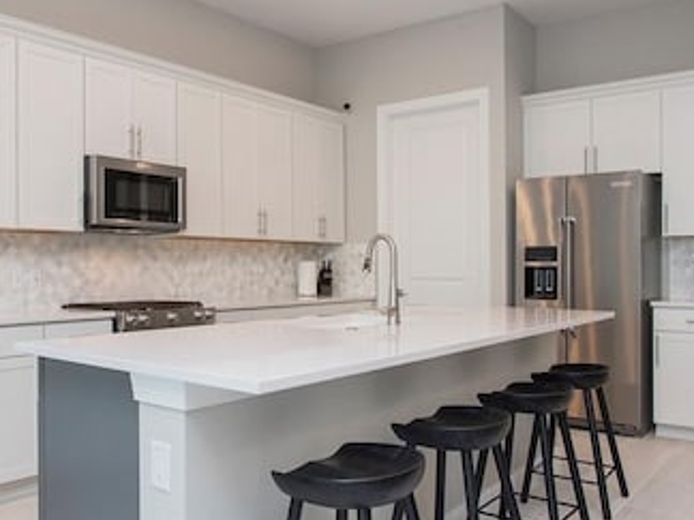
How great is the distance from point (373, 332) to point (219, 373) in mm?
1117

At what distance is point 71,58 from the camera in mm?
3732

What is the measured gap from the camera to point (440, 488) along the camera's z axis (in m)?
2.66

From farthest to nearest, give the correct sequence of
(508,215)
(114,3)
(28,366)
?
(508,215), (114,3), (28,366)

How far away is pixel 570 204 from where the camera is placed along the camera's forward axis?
5064 millimetres

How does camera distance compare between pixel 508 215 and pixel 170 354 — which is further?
pixel 508 215

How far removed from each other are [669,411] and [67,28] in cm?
454

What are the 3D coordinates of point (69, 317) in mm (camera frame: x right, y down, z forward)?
(-1394, 290, 3411)

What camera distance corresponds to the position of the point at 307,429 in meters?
2.21

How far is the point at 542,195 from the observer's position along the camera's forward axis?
204 inches

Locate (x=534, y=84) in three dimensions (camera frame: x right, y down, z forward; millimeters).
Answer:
(1458, -1394, 5856)

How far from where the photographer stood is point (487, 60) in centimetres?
537

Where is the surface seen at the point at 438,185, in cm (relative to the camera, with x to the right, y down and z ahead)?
(69, -59, 568)

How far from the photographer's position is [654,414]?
196 inches

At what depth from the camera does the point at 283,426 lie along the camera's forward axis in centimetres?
210

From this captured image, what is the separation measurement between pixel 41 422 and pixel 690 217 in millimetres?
4391

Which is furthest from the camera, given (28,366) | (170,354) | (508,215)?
(508,215)

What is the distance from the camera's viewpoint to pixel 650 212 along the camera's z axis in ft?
16.4

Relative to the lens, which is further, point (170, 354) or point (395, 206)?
point (395, 206)

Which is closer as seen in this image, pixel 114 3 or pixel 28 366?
pixel 28 366

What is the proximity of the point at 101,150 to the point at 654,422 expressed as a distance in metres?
3.97

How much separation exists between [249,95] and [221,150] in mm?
514

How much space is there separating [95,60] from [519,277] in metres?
3.26
